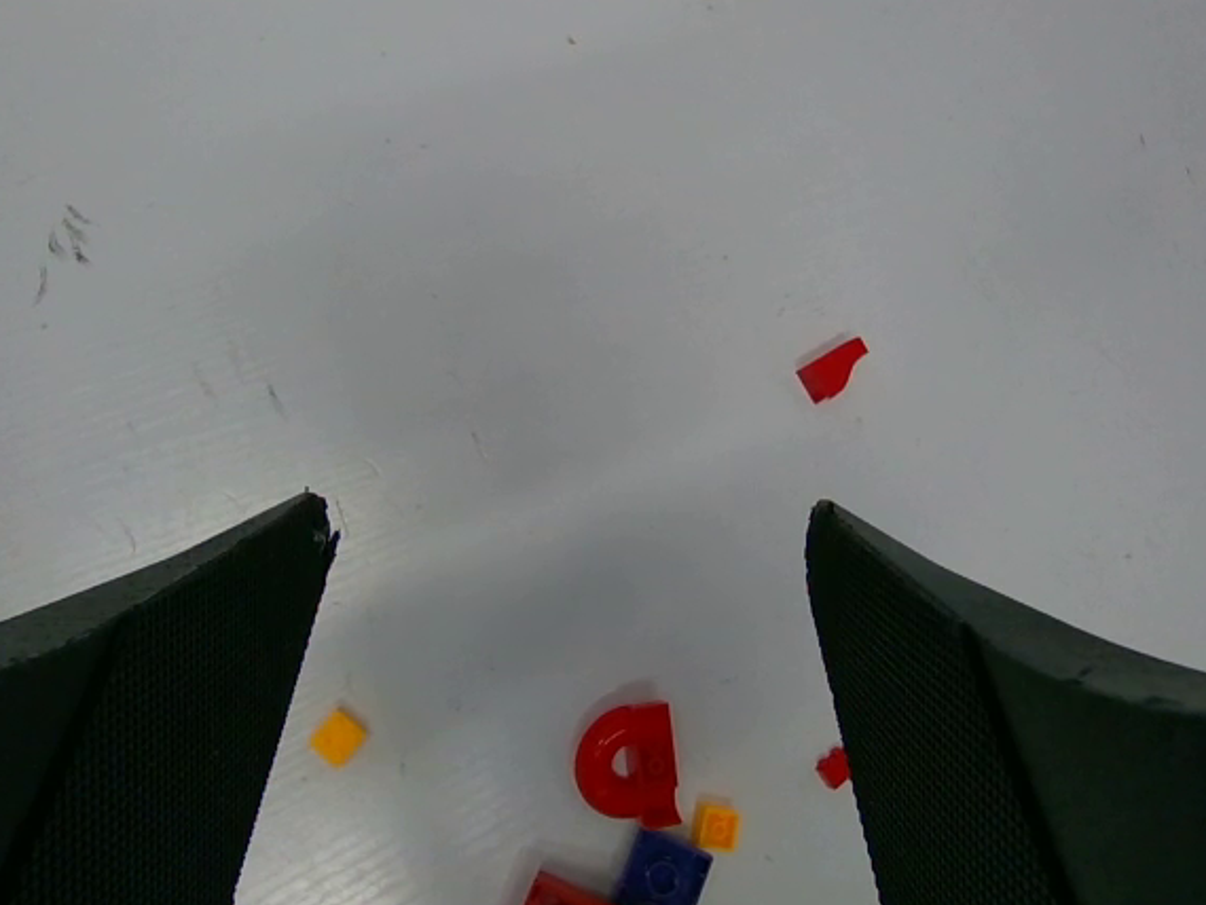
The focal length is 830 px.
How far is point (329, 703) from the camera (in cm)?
32.9
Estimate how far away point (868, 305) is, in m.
0.423
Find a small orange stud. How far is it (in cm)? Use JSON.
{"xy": [718, 823], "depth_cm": 35.0}
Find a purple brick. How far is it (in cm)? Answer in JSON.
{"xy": [663, 874], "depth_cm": 33.6}
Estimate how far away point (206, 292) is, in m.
0.347
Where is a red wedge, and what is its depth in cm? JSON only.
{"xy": [834, 368], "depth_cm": 40.6}
